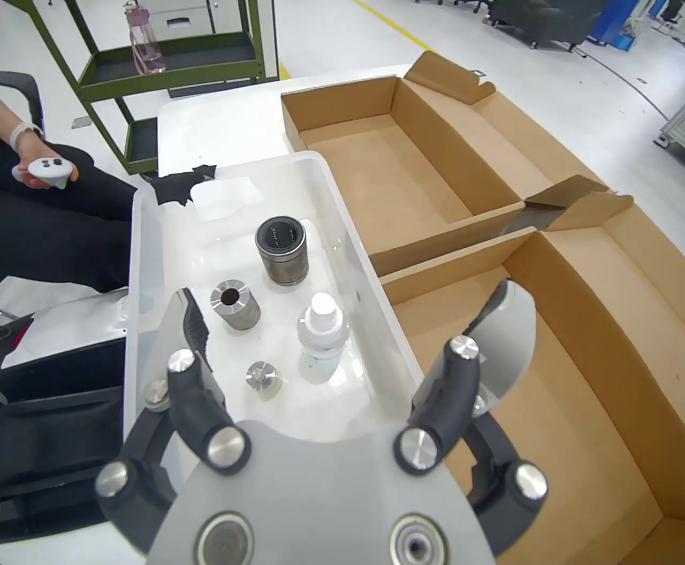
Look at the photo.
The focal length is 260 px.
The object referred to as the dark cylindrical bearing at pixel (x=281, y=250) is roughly 8 centimetres long.
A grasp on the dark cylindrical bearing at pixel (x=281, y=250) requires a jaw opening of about 5 centimetres.
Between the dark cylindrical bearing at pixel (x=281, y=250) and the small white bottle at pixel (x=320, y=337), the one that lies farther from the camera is the dark cylindrical bearing.
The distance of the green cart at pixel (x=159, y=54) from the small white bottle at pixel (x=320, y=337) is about 129 centimetres.
